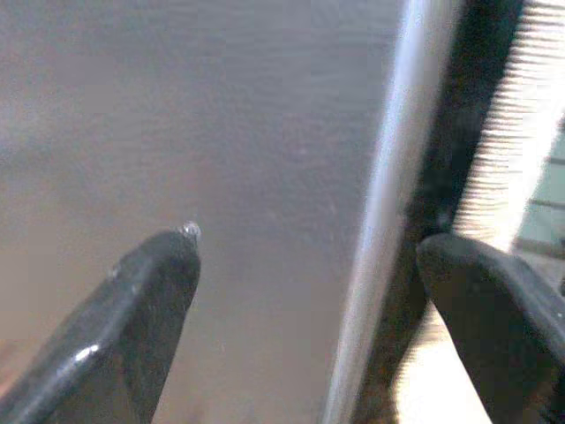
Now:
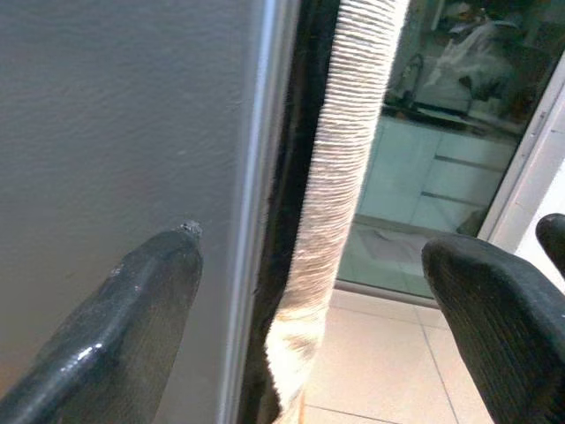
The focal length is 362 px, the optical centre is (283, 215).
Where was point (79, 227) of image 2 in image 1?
[208, 228]
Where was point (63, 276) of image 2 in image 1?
hidden
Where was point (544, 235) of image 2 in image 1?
on the gripper
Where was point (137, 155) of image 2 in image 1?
[271, 154]
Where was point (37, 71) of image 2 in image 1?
[179, 71]
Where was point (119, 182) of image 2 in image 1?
[251, 182]
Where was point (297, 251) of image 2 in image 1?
hidden
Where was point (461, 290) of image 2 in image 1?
on the gripper
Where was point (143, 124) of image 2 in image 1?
[280, 119]
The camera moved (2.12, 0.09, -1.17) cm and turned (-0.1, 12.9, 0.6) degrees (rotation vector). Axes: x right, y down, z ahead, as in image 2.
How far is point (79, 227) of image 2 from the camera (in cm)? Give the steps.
Same point in image 1: (208, 228)
Lens distortion: small
Corrected for the turn = (208, 228) rotated by (0.1, -12.9, -0.6) degrees = (117, 230)
Disparity in x = 117 - 79 = 38 px
Pixels from centre = 117 - 283 = -166 px
Depth = (focal length * move right - pixels from centre * move ahead) / disparity = (362 * 2.12 - (-166) * (-1.17)) / 38 = (767.44 - 194.22) / 38 = 573.22 / 38 = 15.1 cm
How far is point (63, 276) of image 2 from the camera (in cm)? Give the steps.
Same point in image 1: hidden, so can't triangulate
Depth by eye ~ 16.1 cm
